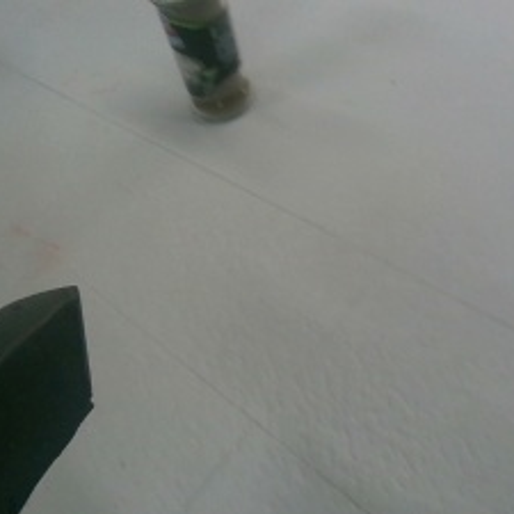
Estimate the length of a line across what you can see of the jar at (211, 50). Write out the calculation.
Actual size: about 3.5 cm
Edge pixels: (178, 64), (236, 41)
Apparent size = sqrt((236 - 178)^2 + (64 - 41)^2) = 62 px
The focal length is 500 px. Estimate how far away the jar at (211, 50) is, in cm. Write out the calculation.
Distance from the camera = focal length * actual size / apparent size = 500 * 3.5 / 62 = 28.2 cm
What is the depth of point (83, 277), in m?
0.256
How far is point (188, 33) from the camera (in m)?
0.260
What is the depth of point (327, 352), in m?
0.211
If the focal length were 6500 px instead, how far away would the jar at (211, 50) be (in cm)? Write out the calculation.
Distance from the camera = focal length * actual size / apparent size = 6500 * 3.5 / 62 = 366.9 cm
